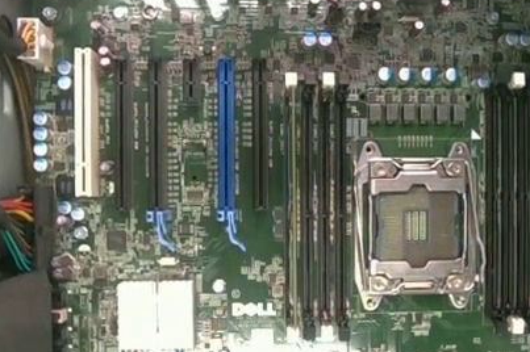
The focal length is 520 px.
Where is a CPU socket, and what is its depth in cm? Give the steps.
Pixel: (416, 233)
Edges: (417, 158), (419, 294)
Apparent size = √((419 − 417)² + (294 − 158)²) = 136 px
Actual size ≈ 8.4 cm
Distance = focal length × actual size ÷ apparent size = 520 × 8.4 ÷ 136 = 32.1 cm
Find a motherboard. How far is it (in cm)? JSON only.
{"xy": [303, 177], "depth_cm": 31.9}
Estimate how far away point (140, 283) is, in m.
0.310
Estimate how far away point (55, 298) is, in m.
0.310
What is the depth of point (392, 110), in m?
0.318
